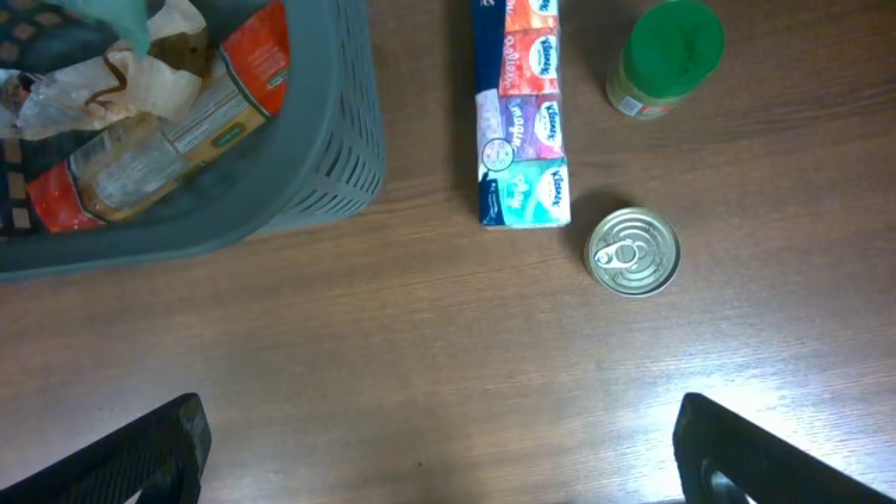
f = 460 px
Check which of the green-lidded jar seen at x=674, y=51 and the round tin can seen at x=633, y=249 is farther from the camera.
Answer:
the round tin can
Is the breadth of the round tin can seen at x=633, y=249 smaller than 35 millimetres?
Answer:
no
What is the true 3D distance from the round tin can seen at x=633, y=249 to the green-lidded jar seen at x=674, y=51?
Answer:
6.1 inches
